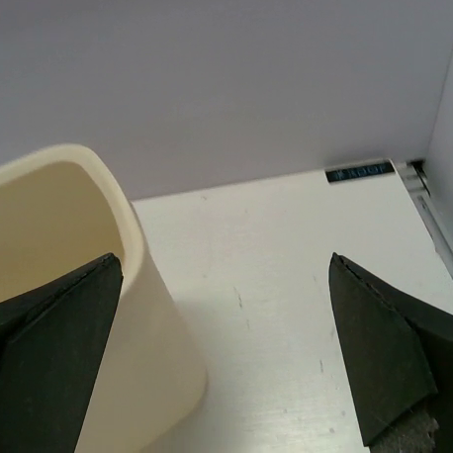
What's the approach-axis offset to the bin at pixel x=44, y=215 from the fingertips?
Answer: Around 16.3 cm to go.
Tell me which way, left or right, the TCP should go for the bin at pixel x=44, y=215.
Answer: I'd say left.
